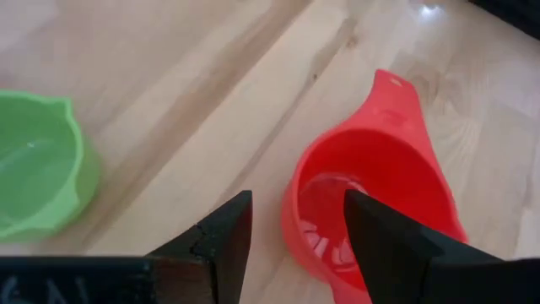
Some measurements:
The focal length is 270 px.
<question>Is the red cup @ (372,156) left or right of the gripper, and by how much?</question>
<answer>Right: 5.0 cm</answer>
<question>In this wrist-cam shot, is the green cup @ (49,164) on the left or the right side of the fingers?</question>
<answer>Left</answer>
<question>How far ahead along the tool axis is the red cup @ (372,156) from the TCP?</question>
<answer>5.7 cm</answer>
